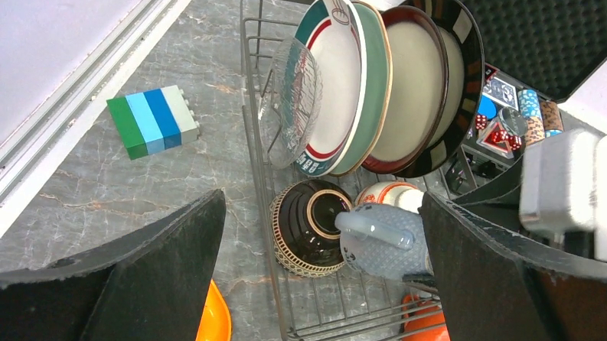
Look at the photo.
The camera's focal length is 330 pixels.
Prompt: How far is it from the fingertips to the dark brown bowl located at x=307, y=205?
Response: 187 millimetres

